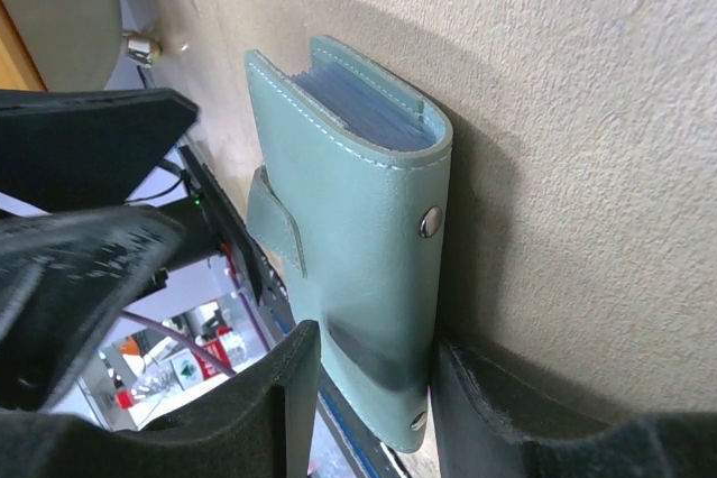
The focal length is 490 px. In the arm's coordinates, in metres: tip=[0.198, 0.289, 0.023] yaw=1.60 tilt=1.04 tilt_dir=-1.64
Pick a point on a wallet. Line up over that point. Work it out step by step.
Wallet: pixel (355, 135)
Going straight down, the gripper lands at: (374, 327)
Offset right in the image ~ -0.001 m
Offset up in the image ~ 0.066 m
Image right, in the arm's axes = (cos(yaw), sin(yaw)) = (cos(1.60), sin(1.60)) = (-0.029, 1.000)
Image up, in the arm's axes = (-sin(yaw), cos(yaw)) = (-1.000, -0.029)
Move = offset right * image right + offset up * image up = -0.001 * (-0.029, 1.000) + 0.066 * (-1.000, -0.029) = (-0.066, -0.003) m
Goal = tip + move = (0.198, 0.289) + (-0.066, -0.003) = (0.132, 0.286) m
Distance to move = sqrt((-0.066)**2 + (-0.003)**2) = 0.066 m
Already lined up (within 0.02 m)? 0.066 >= 0.02, so no
